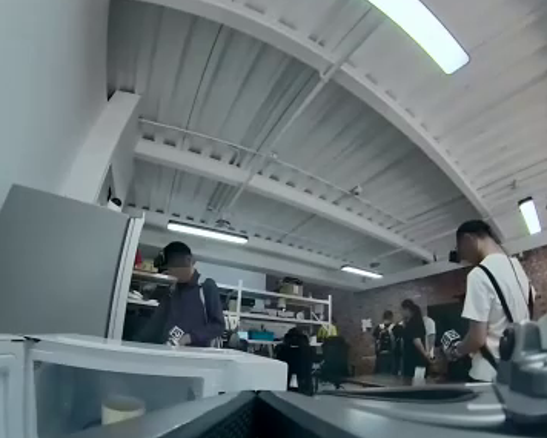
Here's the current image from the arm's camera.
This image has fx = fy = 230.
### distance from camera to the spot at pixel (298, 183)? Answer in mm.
2778 mm

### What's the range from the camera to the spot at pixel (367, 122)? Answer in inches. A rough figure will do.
79 in

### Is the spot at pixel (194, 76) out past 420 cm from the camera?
no

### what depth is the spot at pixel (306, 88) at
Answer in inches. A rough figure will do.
71 in

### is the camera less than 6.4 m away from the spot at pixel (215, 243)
yes

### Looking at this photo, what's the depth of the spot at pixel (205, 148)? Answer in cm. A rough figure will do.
235 cm

